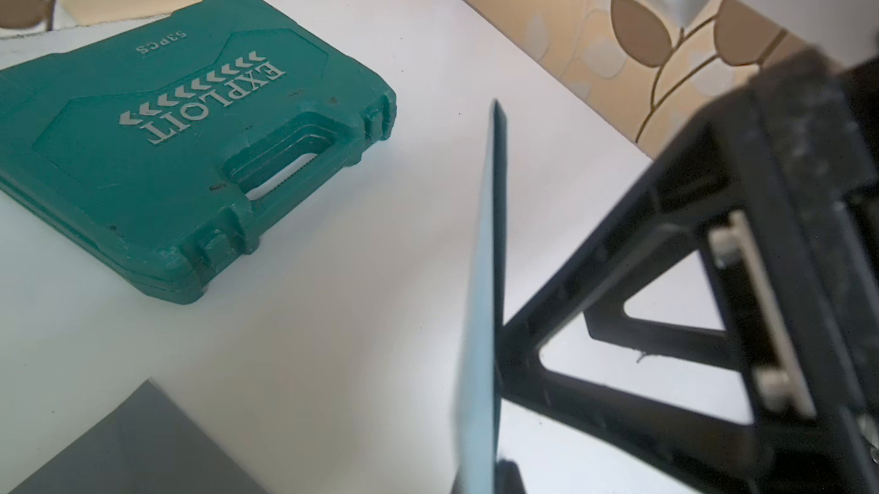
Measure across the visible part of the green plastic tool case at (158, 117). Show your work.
Actual size ~ 24.2 cm
Edge pixels: (41, 217), (281, 13)
Size in the image = sqrt((281 - 41)**2 + (217 - 13)**2) = 315 px
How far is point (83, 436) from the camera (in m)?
0.227
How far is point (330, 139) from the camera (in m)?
0.352
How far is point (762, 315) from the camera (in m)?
0.082
